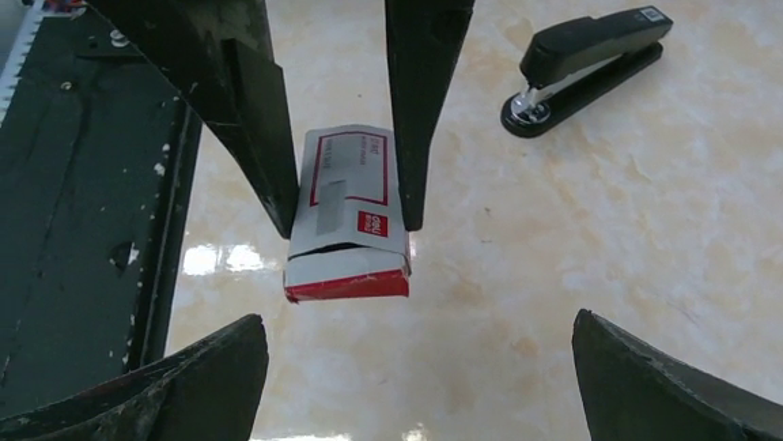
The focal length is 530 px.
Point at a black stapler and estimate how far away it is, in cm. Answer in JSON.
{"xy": [578, 59], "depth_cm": 34.3}
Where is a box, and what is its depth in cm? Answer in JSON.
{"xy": [348, 242], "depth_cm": 16.4}
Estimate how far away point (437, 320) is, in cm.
32.0
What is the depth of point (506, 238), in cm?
34.6
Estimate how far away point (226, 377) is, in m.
0.117
